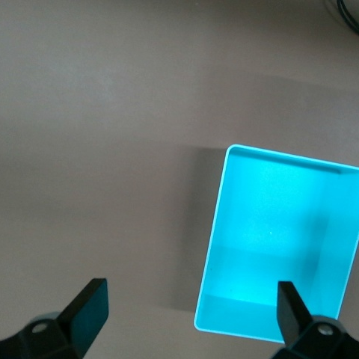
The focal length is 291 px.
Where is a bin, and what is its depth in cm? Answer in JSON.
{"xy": [287, 247], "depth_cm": 57.8}
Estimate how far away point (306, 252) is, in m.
0.581
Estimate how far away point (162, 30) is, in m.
0.517
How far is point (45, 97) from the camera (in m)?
0.529
